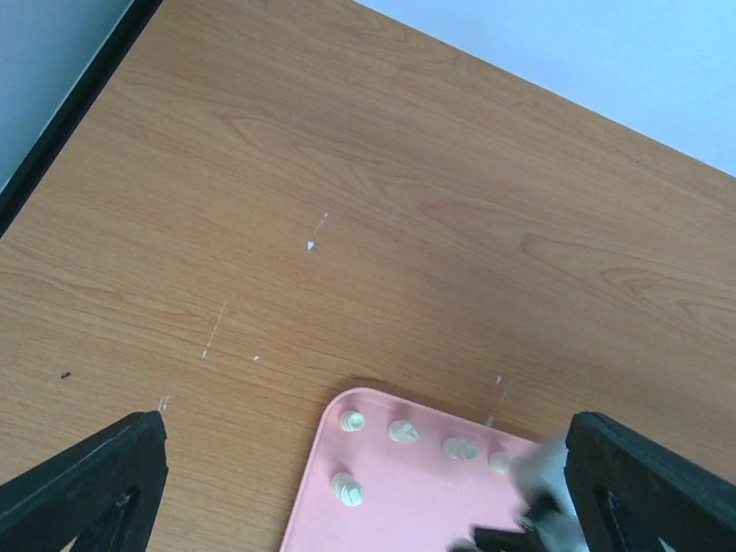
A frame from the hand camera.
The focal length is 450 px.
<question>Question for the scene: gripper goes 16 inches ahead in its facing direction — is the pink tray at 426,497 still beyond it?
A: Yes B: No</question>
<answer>B</answer>
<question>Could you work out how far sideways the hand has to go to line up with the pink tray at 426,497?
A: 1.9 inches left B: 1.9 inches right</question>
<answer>B</answer>
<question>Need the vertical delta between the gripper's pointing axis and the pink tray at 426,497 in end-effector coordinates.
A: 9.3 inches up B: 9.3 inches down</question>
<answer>B</answer>
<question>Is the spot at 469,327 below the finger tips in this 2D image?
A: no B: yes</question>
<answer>A</answer>
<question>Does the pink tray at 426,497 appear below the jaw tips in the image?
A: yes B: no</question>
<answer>A</answer>
